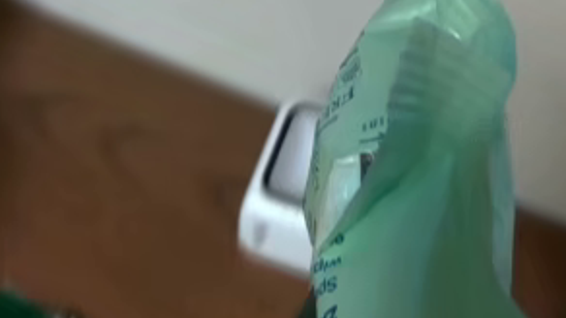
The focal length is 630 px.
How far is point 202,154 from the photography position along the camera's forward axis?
0.611 meters

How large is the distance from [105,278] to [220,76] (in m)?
0.219

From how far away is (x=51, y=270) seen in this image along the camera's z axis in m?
0.553

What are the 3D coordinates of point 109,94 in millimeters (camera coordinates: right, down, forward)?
(-166, -66, 651)

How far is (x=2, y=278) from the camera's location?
1.806 feet

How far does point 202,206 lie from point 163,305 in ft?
0.294

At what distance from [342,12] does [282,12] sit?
6.0 centimetres

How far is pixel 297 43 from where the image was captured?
555mm

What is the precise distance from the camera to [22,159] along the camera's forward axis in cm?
61.0

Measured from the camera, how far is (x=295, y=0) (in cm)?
51.4

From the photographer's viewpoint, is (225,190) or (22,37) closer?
(225,190)

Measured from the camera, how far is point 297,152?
1.707 feet

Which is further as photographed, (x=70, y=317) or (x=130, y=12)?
(x=130, y=12)

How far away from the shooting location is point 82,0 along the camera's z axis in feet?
2.184

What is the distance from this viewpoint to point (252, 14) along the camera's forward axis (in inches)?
21.80

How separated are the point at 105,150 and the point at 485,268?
0.576 m

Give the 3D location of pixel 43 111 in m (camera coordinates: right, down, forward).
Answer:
(-0.221, -0.047, 0.639)

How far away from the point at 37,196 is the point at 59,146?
53 millimetres

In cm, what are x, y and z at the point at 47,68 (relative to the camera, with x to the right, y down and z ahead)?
(-23.0, -9.2, 66.8)

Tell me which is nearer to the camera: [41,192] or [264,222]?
[264,222]

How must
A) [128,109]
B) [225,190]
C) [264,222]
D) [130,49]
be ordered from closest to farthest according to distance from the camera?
[264,222], [225,190], [128,109], [130,49]

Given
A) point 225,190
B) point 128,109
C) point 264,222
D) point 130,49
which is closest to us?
point 264,222

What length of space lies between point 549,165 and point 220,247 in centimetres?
29.0
